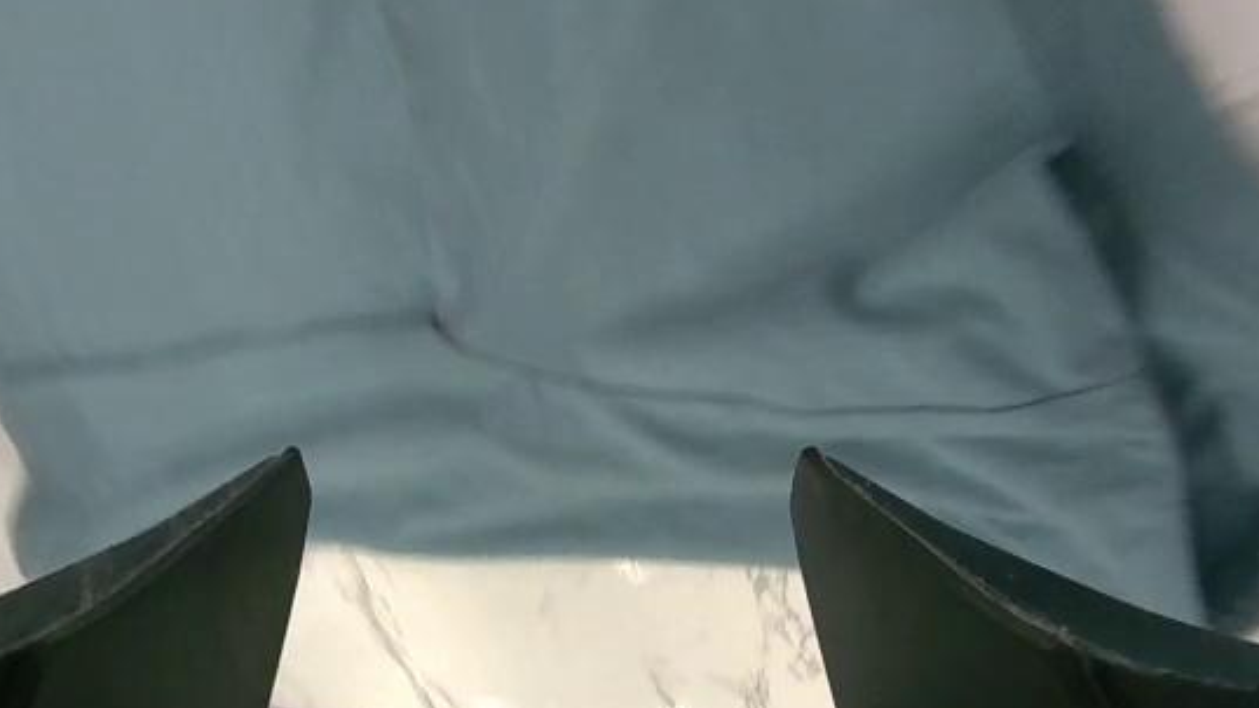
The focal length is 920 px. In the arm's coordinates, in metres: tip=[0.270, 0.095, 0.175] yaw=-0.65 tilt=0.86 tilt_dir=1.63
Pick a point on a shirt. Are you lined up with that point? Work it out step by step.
Shirt: pixel (587, 137)
Where the gripper would land, going straight down: (866, 317)
Offset right in the image ≈ -0.095 m
Offset up in the image ≈ 0.050 m
Image right, in the arm's axes = (cos(yaw), sin(yaw)) = (cos(-0.65), sin(-0.65)) = (0.796, -0.605)
Image up, in the arm's axes = (-sin(yaw), cos(yaw)) = (0.605, 0.796)
Move = offset right · image right + offset up · image up = -0.095 · (0.796, -0.605) + 0.050 · (0.605, 0.796) = (-0.045, 0.097) m
Goal = tip + move = (0.270, 0.095) + (-0.045, 0.097) = (0.225, 0.192) m
Distance to move = √((-0.045)² + 0.097²) = 0.107 m
Lined up (within 0.02 m)? 0.107 ≥ 0.02, so no
